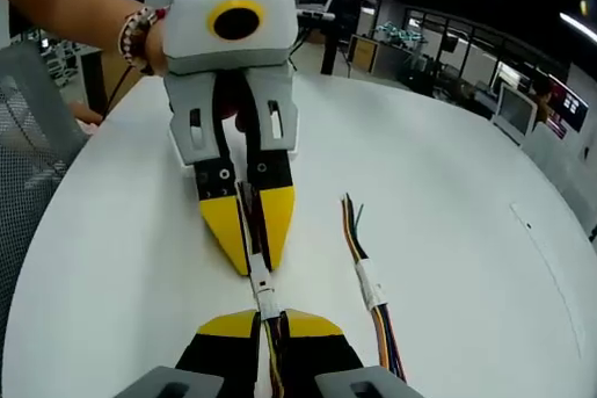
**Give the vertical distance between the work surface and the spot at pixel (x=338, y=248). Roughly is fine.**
0.00 m

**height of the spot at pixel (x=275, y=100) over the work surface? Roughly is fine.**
0.08 m

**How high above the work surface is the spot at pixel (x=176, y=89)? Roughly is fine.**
0.09 m

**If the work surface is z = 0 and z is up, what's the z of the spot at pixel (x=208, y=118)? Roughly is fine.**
0.07 m

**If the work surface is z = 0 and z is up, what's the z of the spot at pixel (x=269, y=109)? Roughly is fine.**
0.07 m

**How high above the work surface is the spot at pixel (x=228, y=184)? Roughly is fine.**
0.04 m

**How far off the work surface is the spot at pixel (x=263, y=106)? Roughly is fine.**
0.08 m

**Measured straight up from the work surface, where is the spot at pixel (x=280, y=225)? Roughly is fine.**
0.03 m

